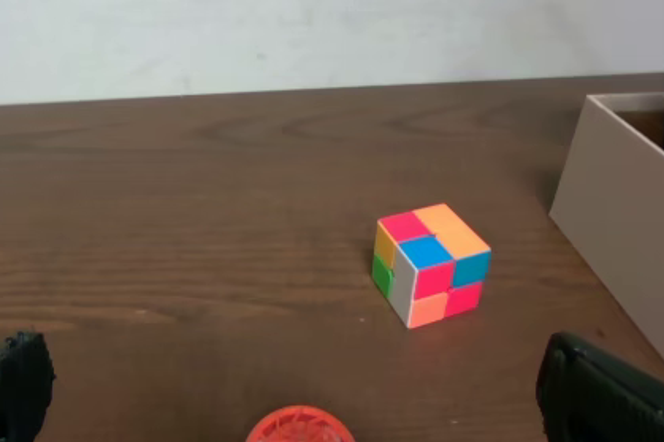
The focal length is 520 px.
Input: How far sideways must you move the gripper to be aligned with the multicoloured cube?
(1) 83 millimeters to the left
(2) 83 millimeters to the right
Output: 2
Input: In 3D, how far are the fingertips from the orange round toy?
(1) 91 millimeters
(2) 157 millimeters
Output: 2
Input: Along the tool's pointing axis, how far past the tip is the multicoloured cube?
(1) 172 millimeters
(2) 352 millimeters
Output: 1
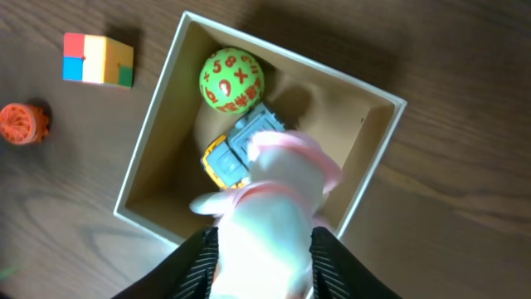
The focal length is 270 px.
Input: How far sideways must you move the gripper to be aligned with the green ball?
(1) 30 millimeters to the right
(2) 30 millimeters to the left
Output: 2
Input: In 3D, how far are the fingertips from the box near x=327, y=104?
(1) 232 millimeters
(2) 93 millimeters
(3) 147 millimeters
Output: 1
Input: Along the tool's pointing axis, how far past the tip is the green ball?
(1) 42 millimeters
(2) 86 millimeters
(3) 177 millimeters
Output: 3
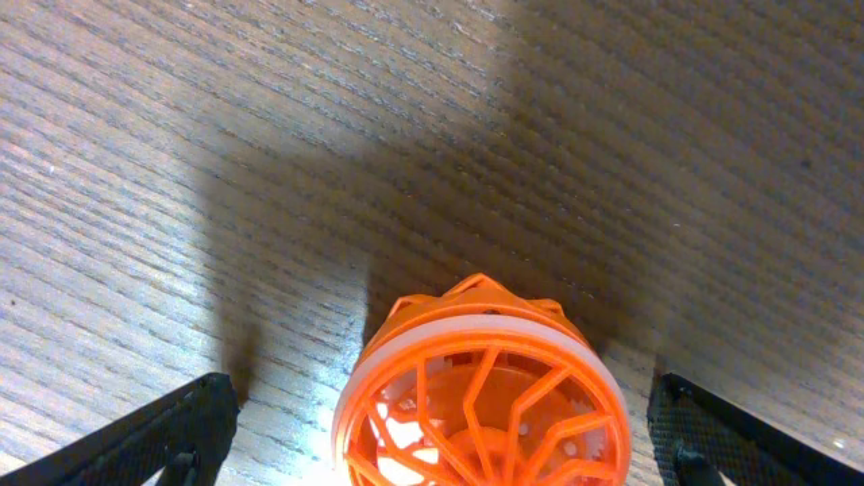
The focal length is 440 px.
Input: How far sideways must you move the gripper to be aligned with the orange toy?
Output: 8 millimeters to the right
